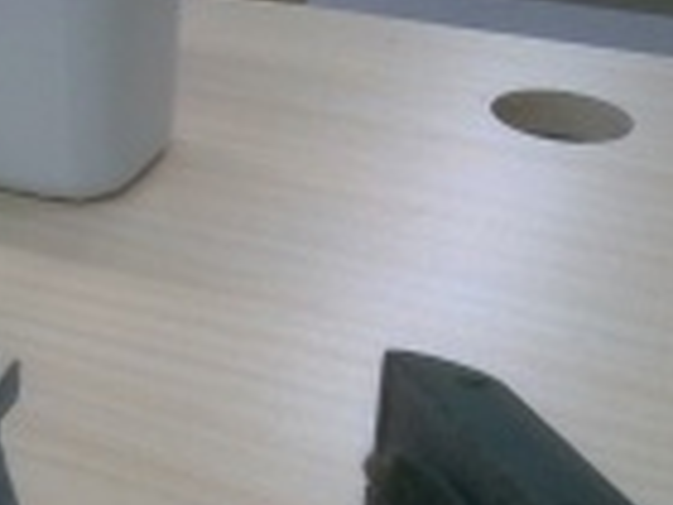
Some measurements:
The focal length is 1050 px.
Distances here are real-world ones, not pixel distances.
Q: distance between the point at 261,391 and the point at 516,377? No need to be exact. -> About 6 cm
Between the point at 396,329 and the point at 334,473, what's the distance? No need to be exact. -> About 6 cm
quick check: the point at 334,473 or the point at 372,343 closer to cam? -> The point at 334,473
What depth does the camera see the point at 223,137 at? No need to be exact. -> About 38 cm
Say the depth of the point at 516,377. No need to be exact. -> About 27 cm
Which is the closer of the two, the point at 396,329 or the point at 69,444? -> The point at 69,444
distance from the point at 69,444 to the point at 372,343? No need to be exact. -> About 9 cm
